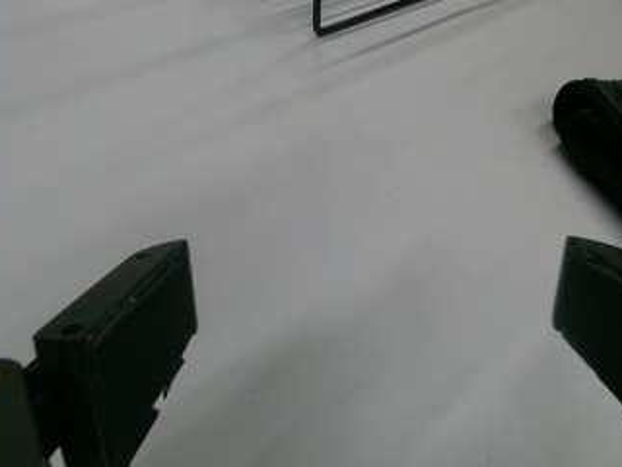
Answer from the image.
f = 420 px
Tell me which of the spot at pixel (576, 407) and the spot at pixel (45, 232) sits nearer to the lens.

The spot at pixel (576, 407).

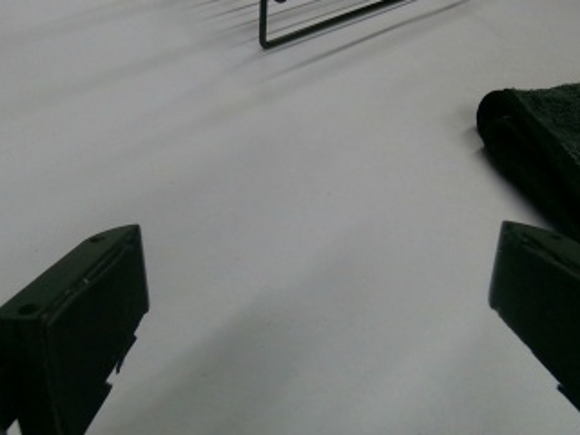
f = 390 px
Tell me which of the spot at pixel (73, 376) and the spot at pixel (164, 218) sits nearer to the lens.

The spot at pixel (73, 376).

